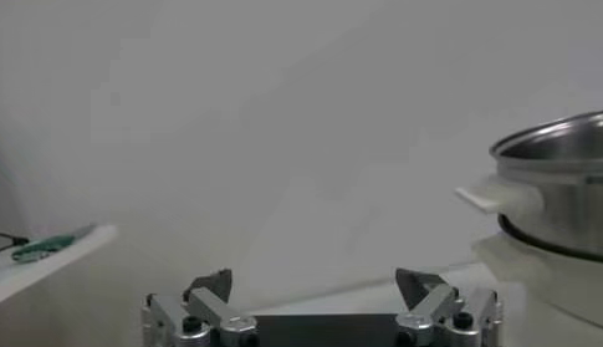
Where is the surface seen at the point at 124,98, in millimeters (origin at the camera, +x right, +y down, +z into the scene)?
(-292, -123, 669)

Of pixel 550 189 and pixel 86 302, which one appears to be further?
pixel 86 302

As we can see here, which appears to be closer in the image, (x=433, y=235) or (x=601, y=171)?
(x=601, y=171)

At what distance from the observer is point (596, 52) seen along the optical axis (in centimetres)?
62.0

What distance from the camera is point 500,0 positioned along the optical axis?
0.614 meters

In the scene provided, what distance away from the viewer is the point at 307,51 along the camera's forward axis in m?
0.641

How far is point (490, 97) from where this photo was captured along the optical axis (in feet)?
2.089

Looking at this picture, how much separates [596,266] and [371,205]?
0.399 m

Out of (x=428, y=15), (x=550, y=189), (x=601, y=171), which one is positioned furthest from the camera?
(x=428, y=15)

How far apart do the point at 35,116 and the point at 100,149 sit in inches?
4.92

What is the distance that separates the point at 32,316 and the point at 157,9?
593 millimetres

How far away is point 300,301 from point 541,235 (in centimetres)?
44.0

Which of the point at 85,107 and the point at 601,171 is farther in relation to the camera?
the point at 85,107

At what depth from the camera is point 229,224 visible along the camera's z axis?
2.264 feet

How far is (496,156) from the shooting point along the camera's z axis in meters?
0.369

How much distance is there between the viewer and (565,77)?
0.627m

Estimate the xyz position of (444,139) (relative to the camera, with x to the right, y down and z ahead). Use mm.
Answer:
(225, -53, 651)

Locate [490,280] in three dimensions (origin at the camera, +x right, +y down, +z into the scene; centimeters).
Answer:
(27.9, 15.8, 60.4)

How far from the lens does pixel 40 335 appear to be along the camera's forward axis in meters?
0.736

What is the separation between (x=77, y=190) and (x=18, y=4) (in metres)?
0.318

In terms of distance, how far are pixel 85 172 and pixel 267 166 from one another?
317 mm

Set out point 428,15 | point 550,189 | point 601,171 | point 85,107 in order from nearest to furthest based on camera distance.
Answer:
point 601,171
point 550,189
point 428,15
point 85,107

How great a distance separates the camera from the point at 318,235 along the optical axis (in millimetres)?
685
